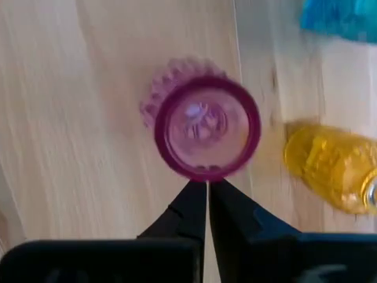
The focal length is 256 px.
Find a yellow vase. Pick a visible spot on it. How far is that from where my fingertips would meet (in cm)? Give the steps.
Where the fingertips would meet: at (207, 185), depth ≈ 10.9 cm
Yellow vase: at (341, 174), depth ≈ 18.3 cm
Ahead = object depth - fingertip depth = 18.3 - 10.9 = 7.4 cm
Right of the fingertips ≈ 10.5 cm
Down from the fingertips ≈ 0.5 cm
Distance = √(ahead² + right² + down²) = √(7.4² + 10.5² + 0.5²) = 12.9 cm
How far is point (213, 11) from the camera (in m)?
0.183
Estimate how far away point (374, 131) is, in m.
0.260
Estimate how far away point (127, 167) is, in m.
0.207
